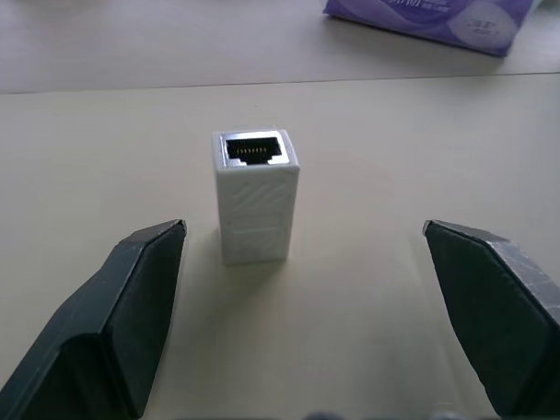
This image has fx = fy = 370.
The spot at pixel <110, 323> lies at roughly 58mm from the camera.
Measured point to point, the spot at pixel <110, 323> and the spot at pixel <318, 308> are 58mm apart.
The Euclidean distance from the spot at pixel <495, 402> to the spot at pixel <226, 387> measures 57mm.
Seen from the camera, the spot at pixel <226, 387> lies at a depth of 85mm.
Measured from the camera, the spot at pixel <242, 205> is 97mm away.
